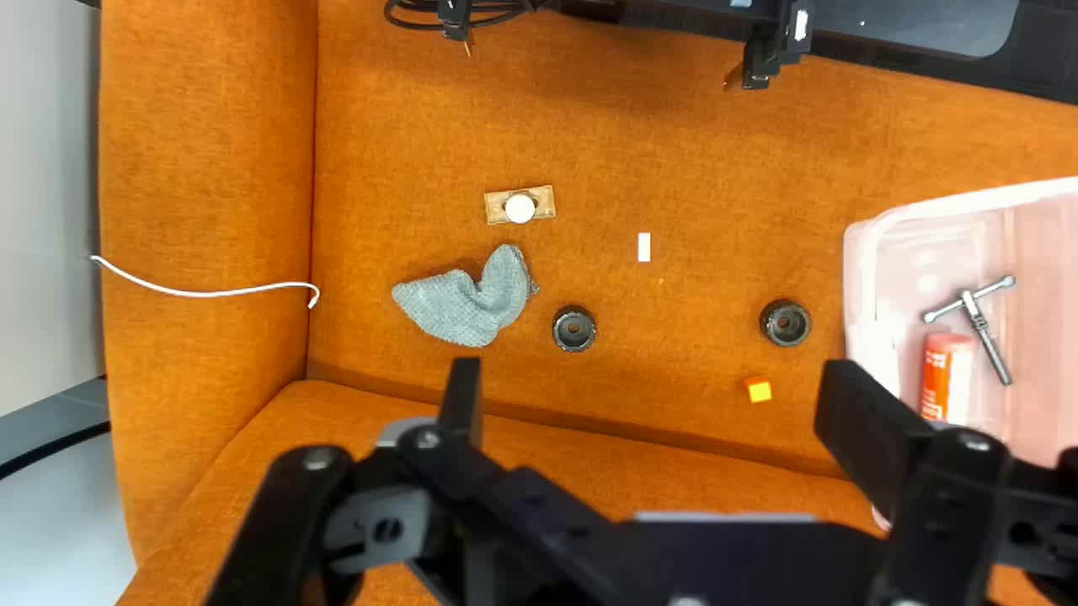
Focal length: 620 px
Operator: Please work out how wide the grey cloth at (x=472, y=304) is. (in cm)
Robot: 11 cm or so.
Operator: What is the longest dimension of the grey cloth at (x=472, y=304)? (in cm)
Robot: About 17 cm, I think.
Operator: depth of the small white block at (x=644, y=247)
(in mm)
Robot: 828 mm from the camera.
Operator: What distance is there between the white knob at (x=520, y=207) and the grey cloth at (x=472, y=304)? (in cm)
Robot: Best guess: 14 cm.
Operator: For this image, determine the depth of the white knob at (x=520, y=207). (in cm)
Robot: That's 82 cm.
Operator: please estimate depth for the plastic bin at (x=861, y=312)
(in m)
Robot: It's 0.73 m away.
